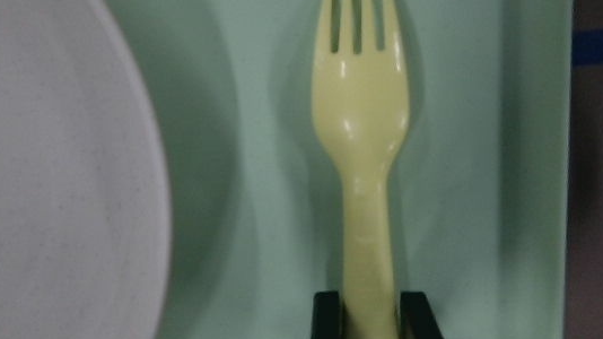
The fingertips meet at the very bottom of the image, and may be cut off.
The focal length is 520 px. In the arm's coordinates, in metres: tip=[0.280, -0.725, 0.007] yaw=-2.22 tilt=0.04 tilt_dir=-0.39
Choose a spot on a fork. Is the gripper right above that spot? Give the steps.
Fork: at (359, 89)
Where the gripper would land: (370, 326)
Error right in the image ≈ -0.002 m
Error up in the image ≈ 0.072 m
Image right, in the arm's axes = (cos(yaw), sin(yaw)) = (cos(-2.22), sin(-2.22)) = (-0.605, -0.797)
Image up, in the arm's axes = (-sin(yaw), cos(yaw)) = (0.797, -0.605)
Move = error right * image right + error up * image up = -0.002 * (-0.605, -0.797) + 0.072 * (0.797, -0.605) = (0.059, -0.042) m
New position = tip + move = (0.280, -0.725) + (0.059, -0.042) = (0.339, -0.767) m
Length of the move = sqrt(0.059^2 + (-0.042)^2) = 0.072 m
Lined up (within 0.02 m)? 0.072 >= 0.02, so no
